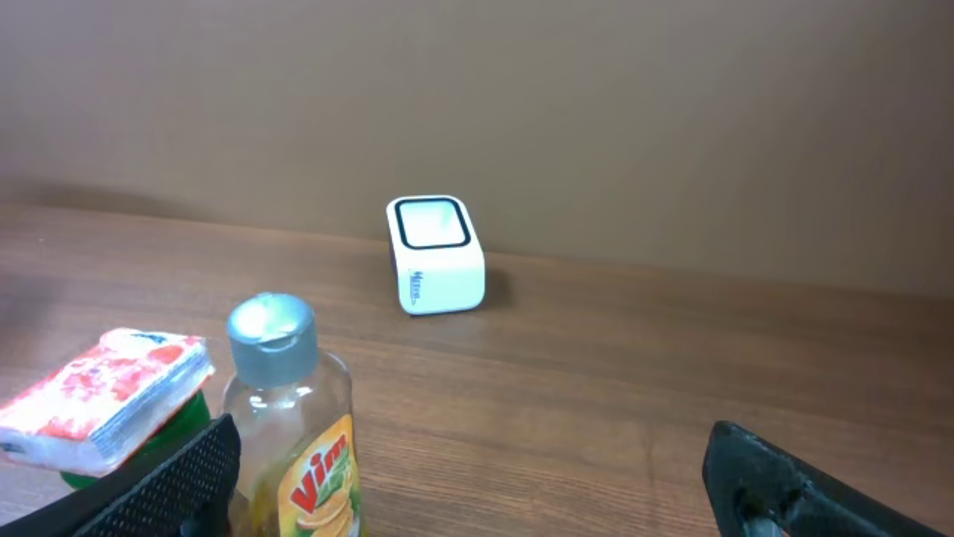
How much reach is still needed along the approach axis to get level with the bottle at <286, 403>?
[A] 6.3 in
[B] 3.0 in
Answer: [B]
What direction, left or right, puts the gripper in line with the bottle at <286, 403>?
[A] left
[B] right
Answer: [A]
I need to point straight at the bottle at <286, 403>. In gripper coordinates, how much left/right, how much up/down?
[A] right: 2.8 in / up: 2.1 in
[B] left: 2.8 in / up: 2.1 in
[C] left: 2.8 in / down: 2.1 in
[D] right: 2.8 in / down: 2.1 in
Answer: [C]
